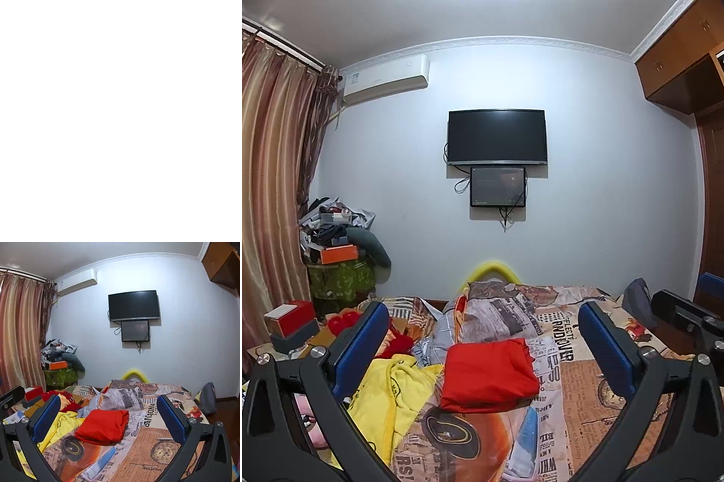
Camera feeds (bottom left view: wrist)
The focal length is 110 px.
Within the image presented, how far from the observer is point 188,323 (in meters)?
1.338

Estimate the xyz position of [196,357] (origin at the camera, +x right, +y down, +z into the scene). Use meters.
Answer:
(1.134, -0.065, 1.380)

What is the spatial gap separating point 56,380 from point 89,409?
1107 mm

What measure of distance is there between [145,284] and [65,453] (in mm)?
1984

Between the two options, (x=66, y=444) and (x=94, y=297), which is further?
(x=94, y=297)

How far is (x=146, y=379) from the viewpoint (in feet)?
5.325

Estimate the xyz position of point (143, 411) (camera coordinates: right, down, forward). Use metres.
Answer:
(0.161, 0.327, 0.690)

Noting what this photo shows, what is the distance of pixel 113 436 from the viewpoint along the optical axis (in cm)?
42.3

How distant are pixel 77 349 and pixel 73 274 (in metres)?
1.519

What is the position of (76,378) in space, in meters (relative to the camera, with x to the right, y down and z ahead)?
(-0.768, 0.297, 1.886)

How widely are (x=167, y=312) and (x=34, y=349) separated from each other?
2.133m

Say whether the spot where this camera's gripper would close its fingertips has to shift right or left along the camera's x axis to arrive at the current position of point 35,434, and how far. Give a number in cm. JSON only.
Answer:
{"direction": "left", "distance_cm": 4.6}

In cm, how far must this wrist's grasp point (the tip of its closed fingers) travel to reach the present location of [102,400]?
67.8

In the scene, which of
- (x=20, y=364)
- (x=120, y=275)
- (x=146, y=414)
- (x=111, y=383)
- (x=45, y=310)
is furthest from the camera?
(x=45, y=310)

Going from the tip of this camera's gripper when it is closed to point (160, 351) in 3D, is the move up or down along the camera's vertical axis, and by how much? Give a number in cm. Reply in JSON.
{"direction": "up", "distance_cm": 19.3}

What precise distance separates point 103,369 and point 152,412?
1.253m

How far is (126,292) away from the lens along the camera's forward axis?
4.668 ft

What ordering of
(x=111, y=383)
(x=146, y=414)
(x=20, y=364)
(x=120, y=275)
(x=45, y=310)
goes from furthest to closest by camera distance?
(x=45, y=310) > (x=120, y=275) > (x=20, y=364) > (x=111, y=383) > (x=146, y=414)

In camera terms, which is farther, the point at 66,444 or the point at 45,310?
the point at 45,310

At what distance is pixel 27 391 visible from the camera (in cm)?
85.4

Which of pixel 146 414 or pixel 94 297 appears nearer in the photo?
pixel 146 414

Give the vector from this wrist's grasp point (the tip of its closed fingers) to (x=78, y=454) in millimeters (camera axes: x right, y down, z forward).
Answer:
(-144, 344, 202)

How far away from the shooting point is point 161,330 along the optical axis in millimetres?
1467

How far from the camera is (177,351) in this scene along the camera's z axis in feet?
4.771

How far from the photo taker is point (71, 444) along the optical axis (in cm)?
37.5

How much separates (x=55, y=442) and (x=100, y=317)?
5.570 feet

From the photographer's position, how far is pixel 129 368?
1.684 meters
